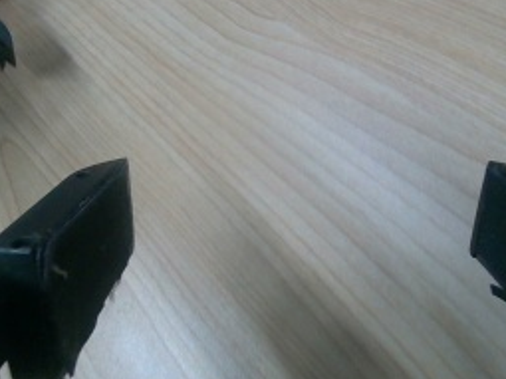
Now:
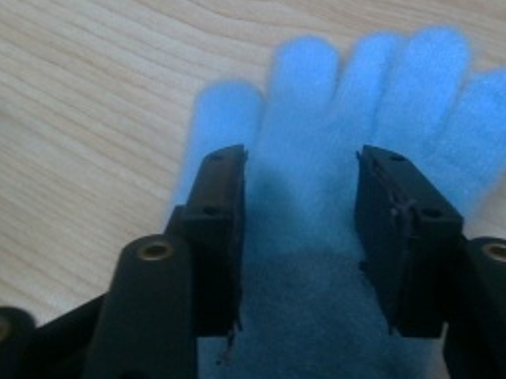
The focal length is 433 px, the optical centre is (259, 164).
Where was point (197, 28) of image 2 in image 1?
[221, 35]
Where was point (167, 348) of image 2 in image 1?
on the gripper
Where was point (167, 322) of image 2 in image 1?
on the gripper
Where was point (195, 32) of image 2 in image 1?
[219, 37]
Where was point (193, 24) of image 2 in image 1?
[219, 31]
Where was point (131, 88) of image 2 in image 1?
[165, 69]
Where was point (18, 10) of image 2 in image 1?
[117, 9]
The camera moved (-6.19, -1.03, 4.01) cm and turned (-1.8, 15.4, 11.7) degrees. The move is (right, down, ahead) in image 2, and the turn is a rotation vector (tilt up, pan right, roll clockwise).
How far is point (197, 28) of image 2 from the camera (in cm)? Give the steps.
Same point in image 1: (221, 35)
Lens distortion: small
With the camera's turn undone = (221, 35) rotated by (1.8, -15.4, -11.7) degrees = (68, 34)
Shift in x = 68 - 197 = -129 px
Pixels from centre = 68 - 259 = -191 px
Depth = (focal length * move right - pixels from centre * move ahead) / shift = (433 * (-6.19) - (-191) * 4.01) / (-129) = (-2680.27 - (-765.91)) / (-129) = -1914.36 / (-129) = 14.8 cm
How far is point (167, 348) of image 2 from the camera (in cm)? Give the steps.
Same point in image 1: it moves with the camera, so can't triangulate
Depth by eye ≈ 5.2 cm
